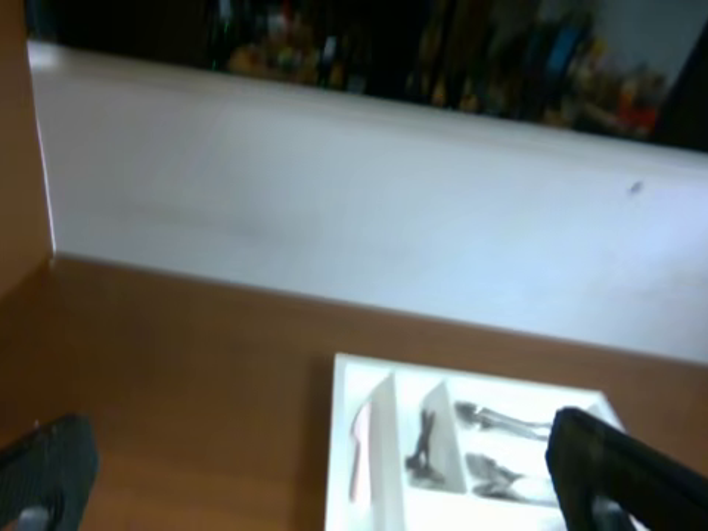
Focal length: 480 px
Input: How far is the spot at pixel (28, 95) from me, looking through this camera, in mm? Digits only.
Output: 771
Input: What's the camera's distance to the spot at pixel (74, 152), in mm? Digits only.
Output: 838
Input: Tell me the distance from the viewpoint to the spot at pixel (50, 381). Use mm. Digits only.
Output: 673
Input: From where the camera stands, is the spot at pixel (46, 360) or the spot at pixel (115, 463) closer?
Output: spot at pixel (115, 463)
